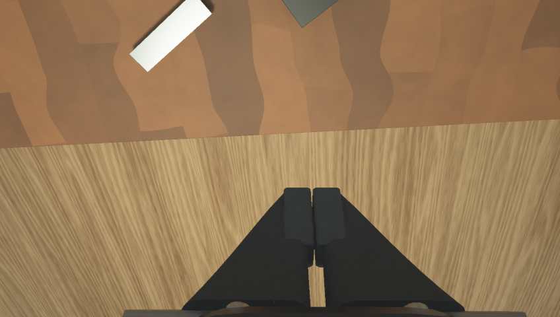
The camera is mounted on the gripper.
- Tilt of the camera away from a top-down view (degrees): 33 deg
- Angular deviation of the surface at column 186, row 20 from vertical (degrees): 90 deg
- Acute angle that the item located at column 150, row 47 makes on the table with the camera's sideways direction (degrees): 39 deg
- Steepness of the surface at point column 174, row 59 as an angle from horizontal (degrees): 0 deg
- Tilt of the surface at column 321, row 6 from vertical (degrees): 90 deg
